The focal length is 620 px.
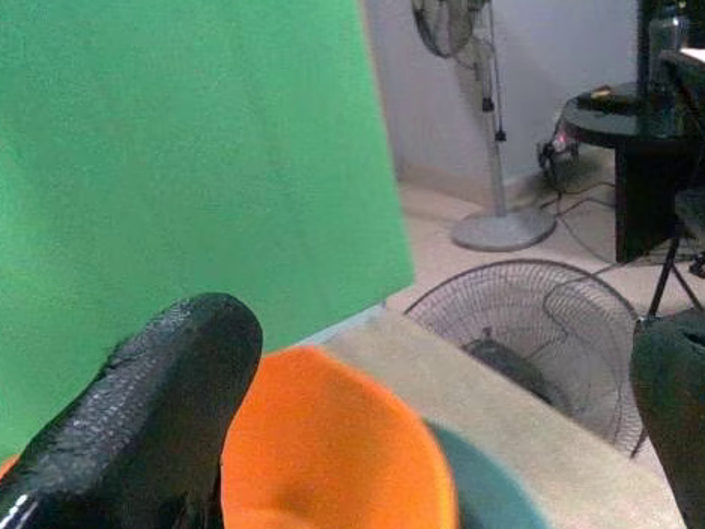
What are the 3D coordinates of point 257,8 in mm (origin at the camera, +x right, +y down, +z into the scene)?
(-55, -150, 367)

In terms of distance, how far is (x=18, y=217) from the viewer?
1.111 feet

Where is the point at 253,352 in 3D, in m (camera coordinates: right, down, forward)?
(-0.016, 0.014, 0.100)

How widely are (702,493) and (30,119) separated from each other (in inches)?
13.68

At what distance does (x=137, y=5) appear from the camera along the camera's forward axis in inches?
13.33

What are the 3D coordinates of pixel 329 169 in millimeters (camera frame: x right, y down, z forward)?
(-15, -64, 414)

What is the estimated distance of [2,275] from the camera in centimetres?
34.2

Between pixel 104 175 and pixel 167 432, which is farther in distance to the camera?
pixel 104 175

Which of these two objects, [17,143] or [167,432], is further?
[17,143]

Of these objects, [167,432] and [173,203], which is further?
[173,203]

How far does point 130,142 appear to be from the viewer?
354 mm

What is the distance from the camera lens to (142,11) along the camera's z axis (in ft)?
1.116

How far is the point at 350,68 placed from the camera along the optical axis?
0.402 meters

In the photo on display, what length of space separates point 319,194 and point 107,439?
0.359 metres

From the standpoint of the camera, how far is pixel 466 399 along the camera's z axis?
1.186ft

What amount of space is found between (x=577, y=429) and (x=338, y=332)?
18.5 centimetres

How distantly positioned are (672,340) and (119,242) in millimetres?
335

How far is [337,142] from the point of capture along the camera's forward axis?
0.412 meters

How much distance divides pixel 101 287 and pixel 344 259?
0.522 ft

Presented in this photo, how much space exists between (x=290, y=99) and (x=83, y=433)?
0.348 metres

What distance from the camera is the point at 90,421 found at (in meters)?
0.064
